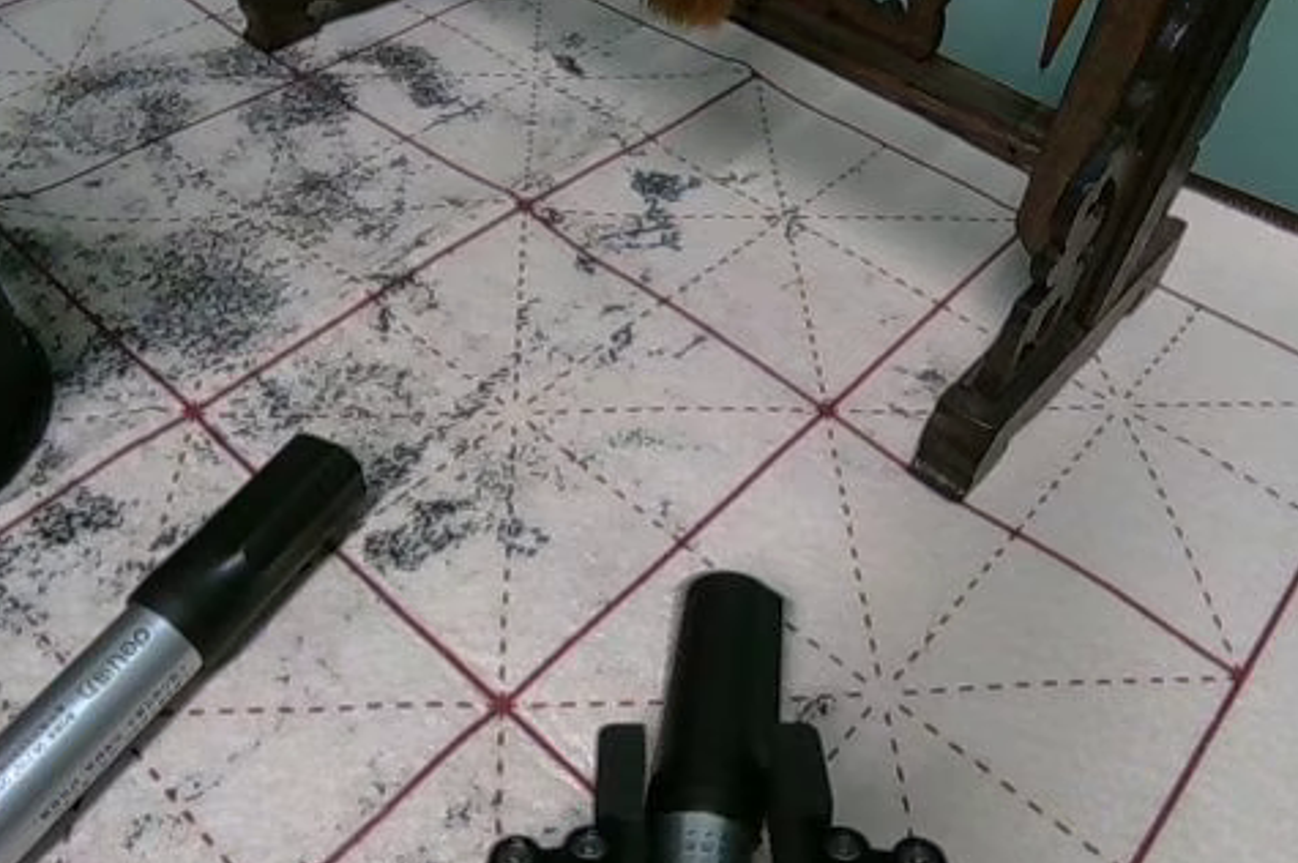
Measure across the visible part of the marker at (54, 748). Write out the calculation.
True size ≈ 1.5 cm
Edge pixels: (22, 716), (90, 783)
Size in pixels = √((90 − 22)² + (783 − 716)²) = 95 px
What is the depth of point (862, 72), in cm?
24.2
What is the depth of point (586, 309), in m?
0.263
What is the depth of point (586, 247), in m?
0.279
